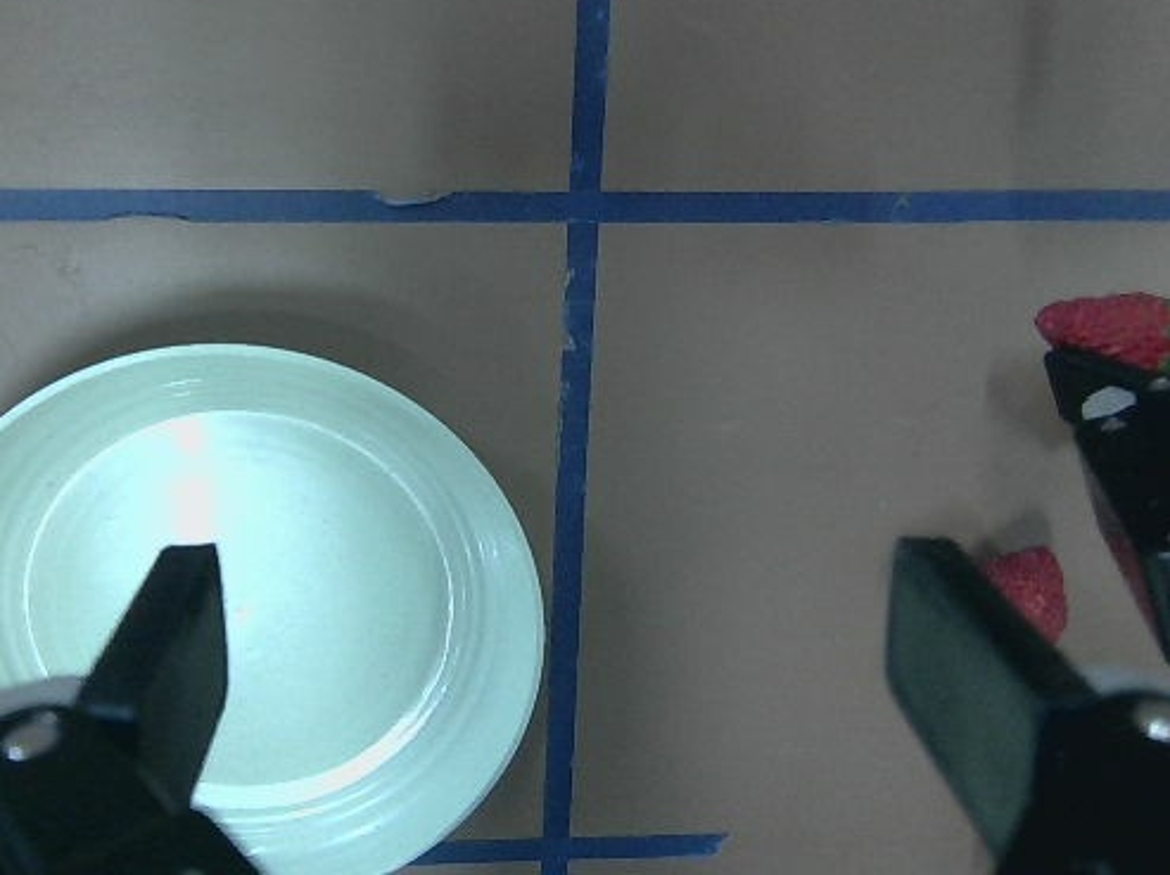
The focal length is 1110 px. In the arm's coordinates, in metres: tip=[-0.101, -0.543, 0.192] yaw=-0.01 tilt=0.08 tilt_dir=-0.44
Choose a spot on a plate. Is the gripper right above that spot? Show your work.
Plate: pixel (385, 624)
Spot straight below the gripper: (478, 281)
Gap right in the picture ≈ -0.033 m
Gap up in the picture ≈ -0.114 m
Picture right, in the arm's axes = (cos(yaw), sin(yaw)) = (cos(-0.01), sin(-0.01)) = (1.000, -0.010)
Picture up, in the arm's axes = (-sin(yaw), cos(yaw)) = (0.010, 1.000)
Move = gap right × picture right + gap up × picture up = -0.033 × (1.000, -0.010) + (-0.114) × (0.010, 1.000) = (-0.034, -0.114) m
Goal = tip + move = (-0.101, -0.543) + (-0.034, -0.114) = (-0.135, -0.657) m
Length of the move = √((-0.034)² + (-0.114)²) = 0.119 m
Lined up (within 0.02 m)? 0.119 ≥ 0.02, so no
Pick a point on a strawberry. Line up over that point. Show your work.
Strawberry: pixel (1145, 330)
Spot straight below the gripper: (478, 281)
Gap right in the picture ≈ 0.161 m
Gap up in the picture ≈ 0.001 m
Picture right, in the arm's axes = (cos(yaw), sin(yaw)) = (cos(-0.01), sin(-0.01)) = (1.000, -0.010)
Picture up, in the arm's axes = (-sin(yaw), cos(yaw)) = (0.010, 1.000)
Move = gap right × picture right + gap up × picture up = 0.161 × (1.000, -0.010) + 0.001 × (0.010, 1.000) = (0.161, -0.001) m
Goal = tip + move = (-0.101, -0.543) + (0.161, -0.001) = (0.060, -0.544) m
Length of the move = √(0.161² + (-0.001)²) = 0.161 m
Lined up before the move (within 0.02 m)? 0.161 ≥ 0.02, so no
